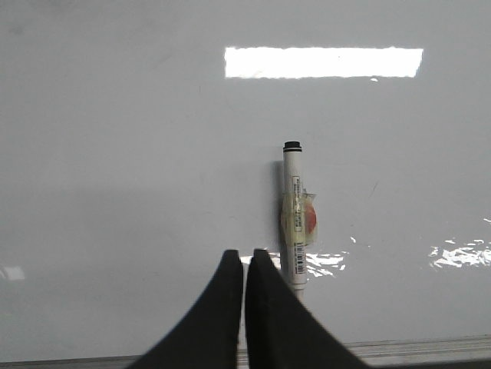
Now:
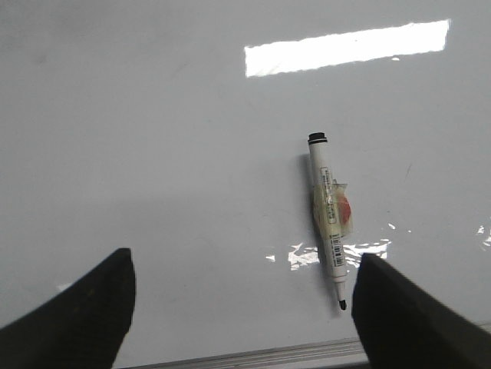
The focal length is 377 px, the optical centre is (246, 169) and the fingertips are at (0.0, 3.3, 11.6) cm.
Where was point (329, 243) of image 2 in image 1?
[292, 250]
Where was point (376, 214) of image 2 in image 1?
[340, 227]
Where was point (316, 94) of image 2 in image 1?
[295, 103]
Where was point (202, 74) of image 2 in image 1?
[184, 69]
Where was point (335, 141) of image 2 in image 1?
[309, 151]
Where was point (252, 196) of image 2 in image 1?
[221, 197]
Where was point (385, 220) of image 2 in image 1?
[348, 233]
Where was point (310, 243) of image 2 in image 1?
[274, 248]
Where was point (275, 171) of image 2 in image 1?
[247, 174]
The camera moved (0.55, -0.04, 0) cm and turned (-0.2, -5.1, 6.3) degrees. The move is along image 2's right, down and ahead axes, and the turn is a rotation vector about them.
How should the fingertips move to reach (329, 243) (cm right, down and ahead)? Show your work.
In image 1: (292, 250)
Lens distortion: small
Corrected for the turn = (292, 250) rotated by (0.2, 5.1, -6.3) degrees = (335, 242)
Disparity in x = 335 - 329 = 6 px, too small to triangulate
Depth by eye ~ 29.7 cm
Right of the camera = (x - centre x) * depth / focal length = (329 - 246) * 29.7 / 377 = 6.5 cm
Down from the camera = (y - centre y) * depth / focal length = (243 - 169) * 29.7 / 377 = 5.8 cm
Offset = (right, down, depth) - fingertips = (6.5, 5.8, 29.7) - (0.0, 3.3, 11.6) = (6.5, 2.5, 18.1) cm
Is that point where the fingertips would close? no
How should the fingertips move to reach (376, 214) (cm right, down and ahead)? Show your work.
In image 1: (340, 227)
Lens distortion: small
Corrected for the turn = (340, 227) rotated by (0.2, 5.1, -6.3) degrees = (382, 214)
Disparity in x = 382 - 376 = 6 px, too small to triangulate
Depth by eye ~ 32.3 cm
Right of the camera = (x - centre x) * depth / focal length = (376 - 246) * 32.3 / 377 = 11.1 cm
Down from the camera = (y - centre y) * depth / focal length = (214 - 169) * 32.3 / 377 = 3.9 cm
Offset = (right, down, depth) - fingertips = (11.1, 3.9, 32.3) - (0.0, 3.3, 11.6) = (11.1, 0.6, 20.7) cm
Is that point where the fingertips would close? no
